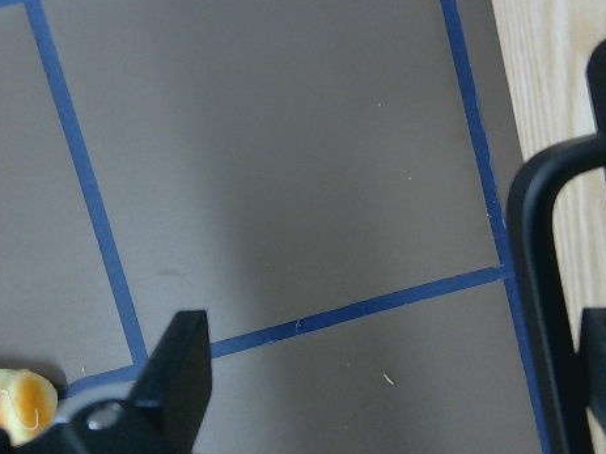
- TCP vertical move in camera frame for the bread roll at pixel 13,401: down
- the bread roll at pixel 13,401 forward offset from the jaw tips along the approach axis (mm): 157
- left or right from the jaws to the bread roll at pixel 13,401: left
